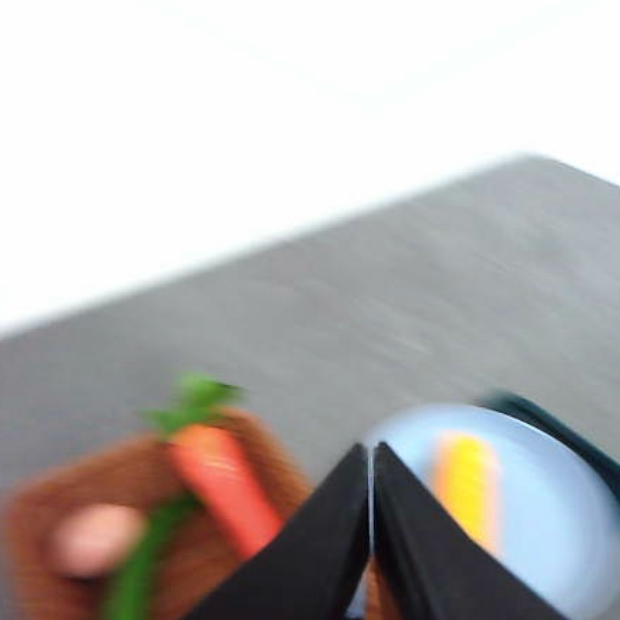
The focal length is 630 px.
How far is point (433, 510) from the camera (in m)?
0.093
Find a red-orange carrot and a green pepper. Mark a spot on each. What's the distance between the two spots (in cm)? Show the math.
Red-orange carrot: at (207, 454), depth ≈ 48.2 cm
Green pepper: at (126, 606), depth ≈ 41.7 cm
Difference across the image ≈ 9.2 cm
Depth difference = 48.2 − 41.7 = 6.5 cm
Distance = √(difference across the image² + depth difference²) = √(9.2² + 6.5²) = 11.3 cm
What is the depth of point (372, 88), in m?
0.863
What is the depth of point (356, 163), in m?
0.911
